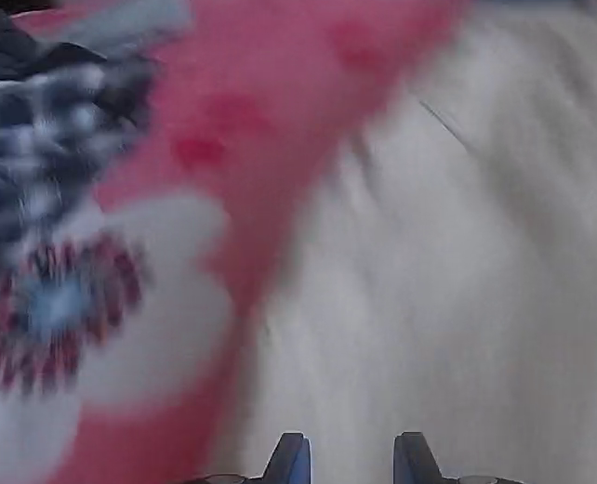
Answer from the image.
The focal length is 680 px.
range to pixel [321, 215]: 0.347 m
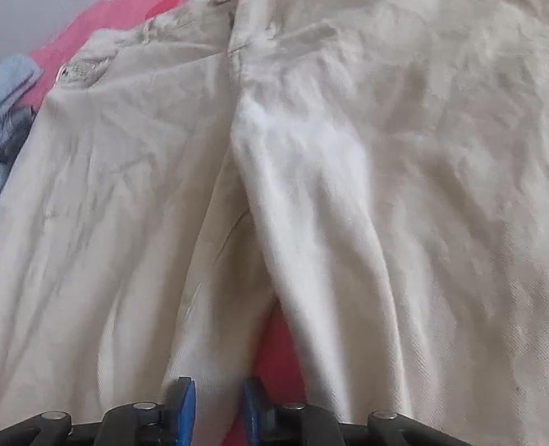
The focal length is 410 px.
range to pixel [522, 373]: 0.112 m
